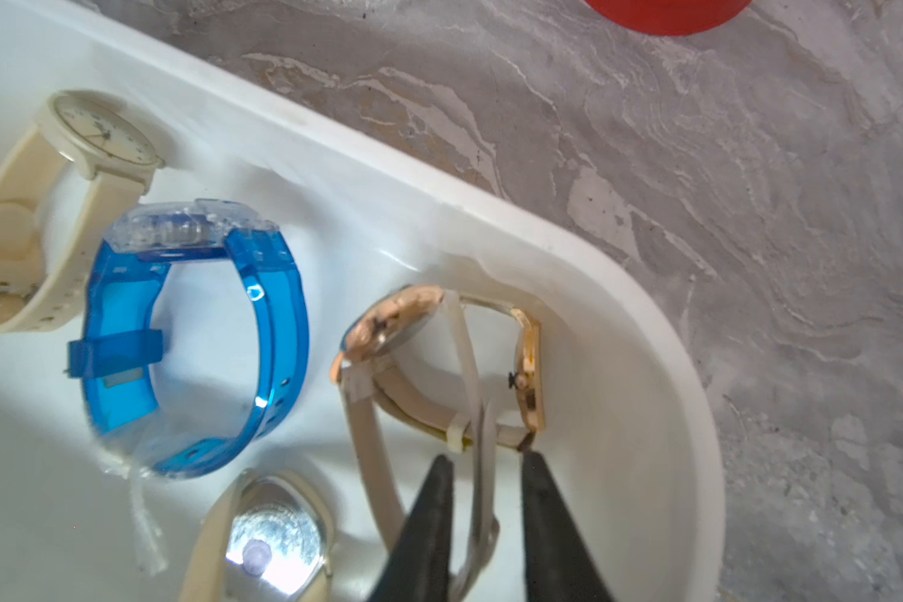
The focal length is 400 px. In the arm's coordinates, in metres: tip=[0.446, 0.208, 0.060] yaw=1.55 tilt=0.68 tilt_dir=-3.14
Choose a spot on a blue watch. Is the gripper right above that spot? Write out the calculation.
Blue watch: pixel (161, 235)
Spot straight below the gripper: (496, 436)
Gap right in the picture: about -0.094 m
Gap up in the picture: about 0.056 m
Picture right, in the arm's axes = (cos(yaw), sin(yaw)) = (cos(1.55), sin(1.55)) = (0.021, 1.000)
Picture up, in the arm's axes = (-sin(yaw), cos(yaw)) = (-1.000, 0.021)
Move = gap right * picture right + gap up * picture up = -0.094 * (0.021, 1.000) + 0.056 * (-1.000, 0.021) = (-0.058, -0.093) m
New position = tip + move = (0.446, 0.208) + (-0.058, -0.093) = (0.388, 0.115) m
Length of the move = sqrt((-0.058)^2 + (-0.093)^2) = 0.110 m
Lined up (within 0.02 m)? 0.110 >= 0.02, so no
